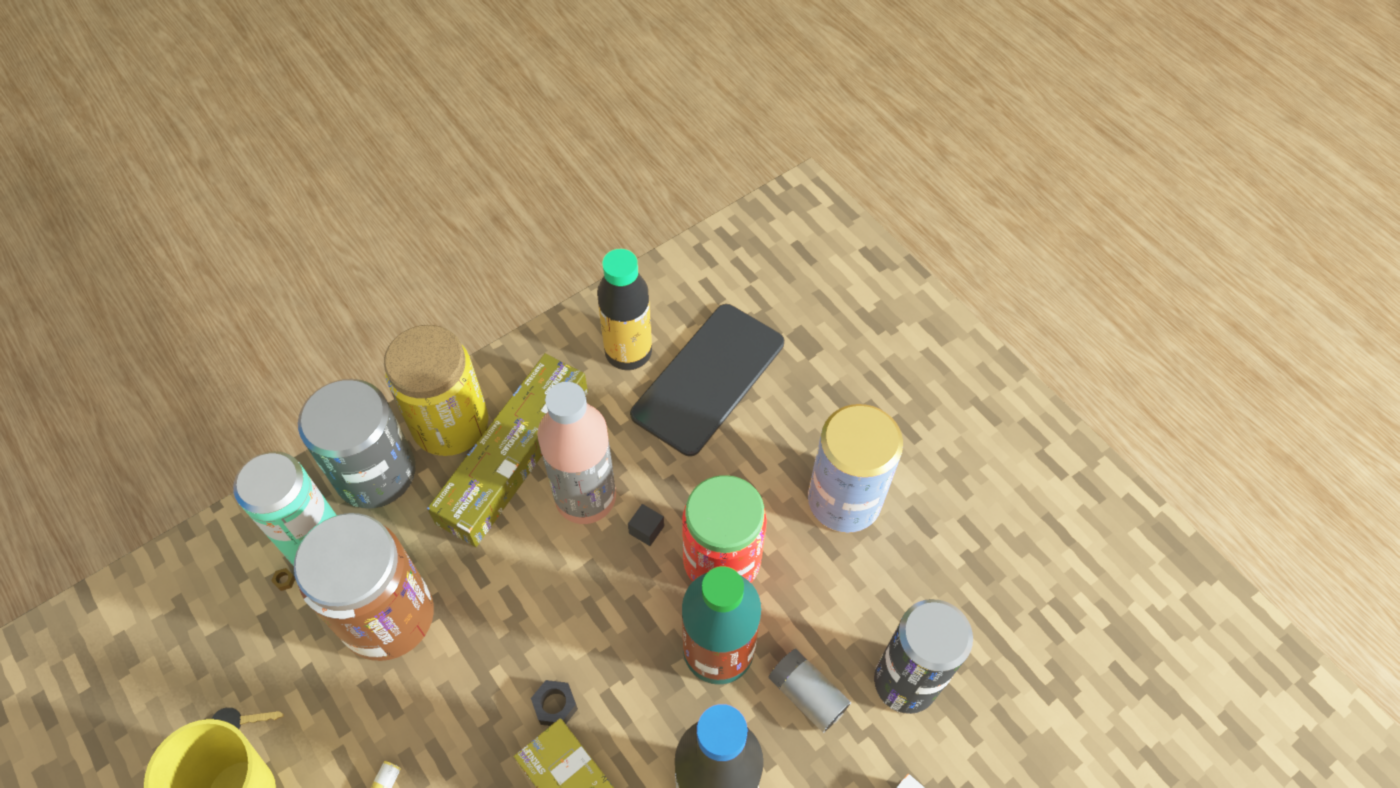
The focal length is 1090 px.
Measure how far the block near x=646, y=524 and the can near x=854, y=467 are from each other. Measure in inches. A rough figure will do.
8 in

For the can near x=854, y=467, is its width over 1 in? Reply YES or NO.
YES

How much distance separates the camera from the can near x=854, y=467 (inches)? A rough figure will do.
34 in

